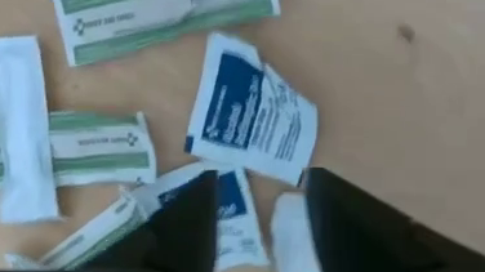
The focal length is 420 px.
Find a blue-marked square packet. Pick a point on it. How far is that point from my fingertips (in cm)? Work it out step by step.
Where the fingertips would meet: pixel (266, 185), depth ≈ 10.9 cm
Blue-marked square packet: pixel (252, 124), depth ≈ 15.8 cm
Ahead = object depth - fingertip depth = 15.8 - 10.9 = 4.9 cm
Right of the fingertips ≈ -0.1 cm
Down from the fingertips ≈ -1.5 cm
Distance = √(ahead² + right² + down²) = √(4.9² + (-0.1)² + (-1.5)²) = 5.1 cm
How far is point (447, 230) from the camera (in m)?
0.154
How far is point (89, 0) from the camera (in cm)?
16.2
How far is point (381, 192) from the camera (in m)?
0.156
